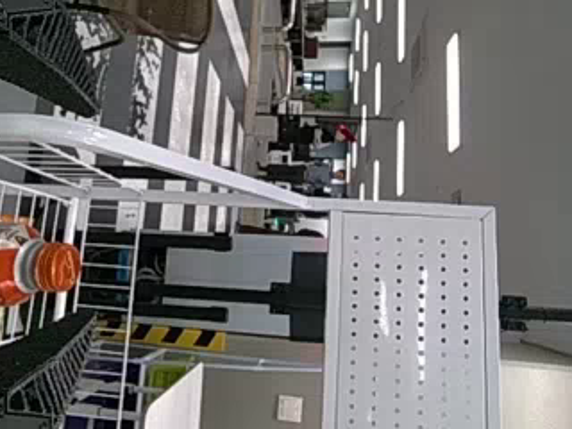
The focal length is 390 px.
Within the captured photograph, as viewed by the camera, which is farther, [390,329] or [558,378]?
[558,378]

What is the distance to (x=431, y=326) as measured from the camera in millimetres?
456

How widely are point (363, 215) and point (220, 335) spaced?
1.793 meters

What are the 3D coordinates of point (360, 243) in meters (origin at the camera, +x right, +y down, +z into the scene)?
(0.087, 0.035, 0.471)

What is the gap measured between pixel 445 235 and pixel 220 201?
10.92 inches

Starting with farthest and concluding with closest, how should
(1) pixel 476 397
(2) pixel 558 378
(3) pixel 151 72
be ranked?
(3) pixel 151 72 → (2) pixel 558 378 → (1) pixel 476 397

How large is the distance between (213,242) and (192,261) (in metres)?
0.592

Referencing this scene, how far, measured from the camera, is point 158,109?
2.967 meters

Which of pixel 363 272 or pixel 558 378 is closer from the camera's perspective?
pixel 363 272

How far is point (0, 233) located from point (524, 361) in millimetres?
2350

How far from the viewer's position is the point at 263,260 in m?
2.156

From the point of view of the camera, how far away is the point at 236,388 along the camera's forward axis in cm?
203.4

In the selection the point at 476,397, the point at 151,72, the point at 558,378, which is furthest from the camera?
the point at 151,72

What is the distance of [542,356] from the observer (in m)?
2.216

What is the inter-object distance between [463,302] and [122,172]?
160.6 centimetres

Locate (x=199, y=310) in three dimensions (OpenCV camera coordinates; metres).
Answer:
(-0.375, 0.412, 1.641)

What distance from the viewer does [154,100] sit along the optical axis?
9.463 feet

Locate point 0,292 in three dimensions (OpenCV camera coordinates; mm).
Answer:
(-207, 57, 261)

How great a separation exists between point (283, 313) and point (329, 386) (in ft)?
3.032

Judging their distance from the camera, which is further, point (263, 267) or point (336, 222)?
point (263, 267)

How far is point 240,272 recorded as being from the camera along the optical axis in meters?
2.151

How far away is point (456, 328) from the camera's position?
45.5cm

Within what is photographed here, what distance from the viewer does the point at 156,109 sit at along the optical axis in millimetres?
2916
